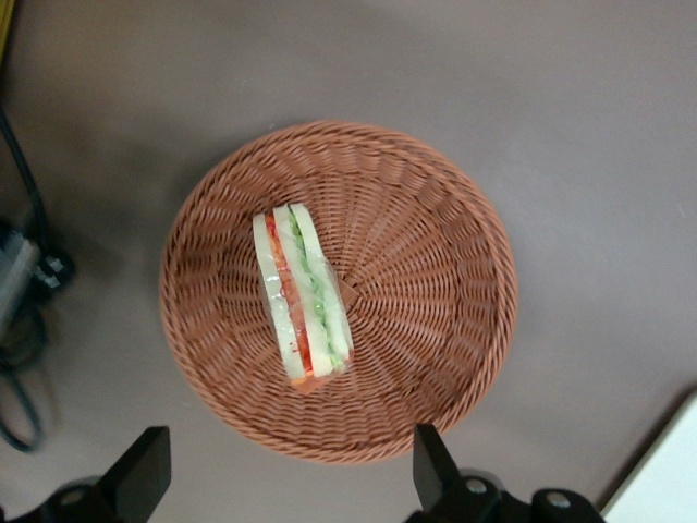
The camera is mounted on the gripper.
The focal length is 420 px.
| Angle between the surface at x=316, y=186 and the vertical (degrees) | 83 degrees |
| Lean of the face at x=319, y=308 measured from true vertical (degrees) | 44 degrees |
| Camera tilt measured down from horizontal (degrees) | 78 degrees |
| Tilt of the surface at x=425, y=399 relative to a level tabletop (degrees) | 59 degrees |
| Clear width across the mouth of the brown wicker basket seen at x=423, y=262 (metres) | 0.271 meters |
